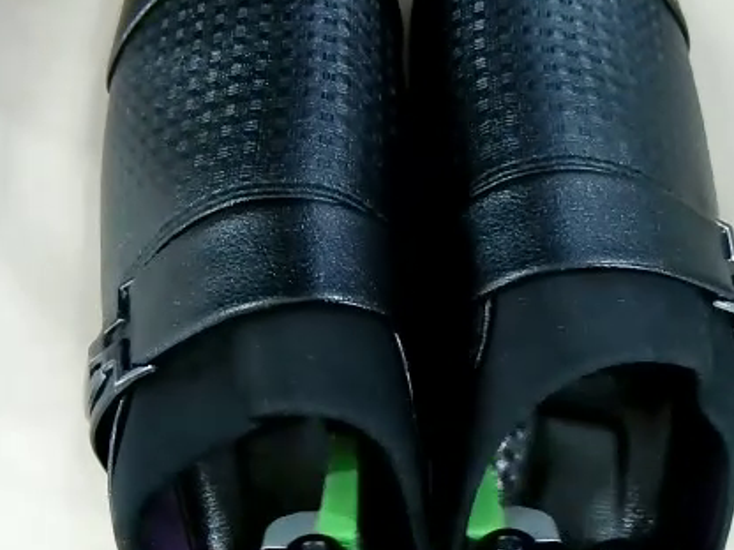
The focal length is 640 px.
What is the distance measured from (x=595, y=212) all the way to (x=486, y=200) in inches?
0.87

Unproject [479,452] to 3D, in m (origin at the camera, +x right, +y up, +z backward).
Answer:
(0.019, -0.031, -0.108)

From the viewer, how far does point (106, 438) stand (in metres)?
0.132

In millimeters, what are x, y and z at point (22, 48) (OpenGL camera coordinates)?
(-124, 81, -196)

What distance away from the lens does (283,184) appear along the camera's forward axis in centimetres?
12.6

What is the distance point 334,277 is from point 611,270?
0.051 m

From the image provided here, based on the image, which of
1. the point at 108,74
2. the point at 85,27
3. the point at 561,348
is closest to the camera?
the point at 561,348

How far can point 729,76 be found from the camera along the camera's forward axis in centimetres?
19.3

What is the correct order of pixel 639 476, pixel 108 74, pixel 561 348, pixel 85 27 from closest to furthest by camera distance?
pixel 561 348 → pixel 639 476 → pixel 108 74 → pixel 85 27

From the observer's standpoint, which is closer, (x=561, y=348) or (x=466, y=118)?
(x=561, y=348)

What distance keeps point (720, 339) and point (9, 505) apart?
0.242m

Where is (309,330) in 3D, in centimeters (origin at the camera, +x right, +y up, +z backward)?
(-1.0, -1.0, -11.2)

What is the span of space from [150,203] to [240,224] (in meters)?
0.027

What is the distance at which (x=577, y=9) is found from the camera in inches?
5.43

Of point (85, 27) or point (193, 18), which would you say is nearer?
point (193, 18)

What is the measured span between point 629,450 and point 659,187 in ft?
0.195

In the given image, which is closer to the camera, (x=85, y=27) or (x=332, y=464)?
(x=332, y=464)

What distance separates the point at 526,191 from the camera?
0.401ft

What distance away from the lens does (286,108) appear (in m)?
0.132

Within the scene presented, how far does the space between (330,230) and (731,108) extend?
160 mm

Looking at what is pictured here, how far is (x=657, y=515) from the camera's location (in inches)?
5.20

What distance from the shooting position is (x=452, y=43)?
0.478ft

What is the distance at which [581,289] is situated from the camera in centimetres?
11.0
